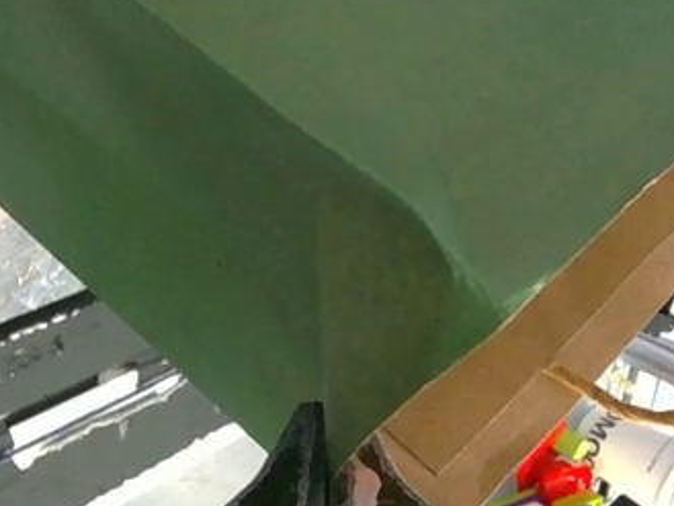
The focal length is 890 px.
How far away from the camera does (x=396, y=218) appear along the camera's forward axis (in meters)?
0.086

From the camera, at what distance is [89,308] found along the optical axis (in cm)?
41.3

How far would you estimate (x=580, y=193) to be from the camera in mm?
89

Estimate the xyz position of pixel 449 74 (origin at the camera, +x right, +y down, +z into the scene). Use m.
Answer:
(0.012, -0.018, 0.093)

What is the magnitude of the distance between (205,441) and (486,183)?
17.33 inches

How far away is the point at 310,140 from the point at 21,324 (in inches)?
13.20

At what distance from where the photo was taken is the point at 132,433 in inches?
18.03

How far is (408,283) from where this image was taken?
0.293 feet

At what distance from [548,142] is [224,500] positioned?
486 mm

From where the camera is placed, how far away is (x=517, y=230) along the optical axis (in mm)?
86

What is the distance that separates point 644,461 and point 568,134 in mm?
871

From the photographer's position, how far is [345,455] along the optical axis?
111mm

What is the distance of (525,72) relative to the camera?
9.5cm

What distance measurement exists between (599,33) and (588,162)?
0.017 meters

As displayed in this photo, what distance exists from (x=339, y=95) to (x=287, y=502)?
0.142ft

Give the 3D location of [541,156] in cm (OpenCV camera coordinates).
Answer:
(2.1, -1.0, 9.0)

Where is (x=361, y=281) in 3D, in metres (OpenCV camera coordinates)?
(0.003, 0.003, 0.094)

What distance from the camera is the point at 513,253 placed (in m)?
0.085
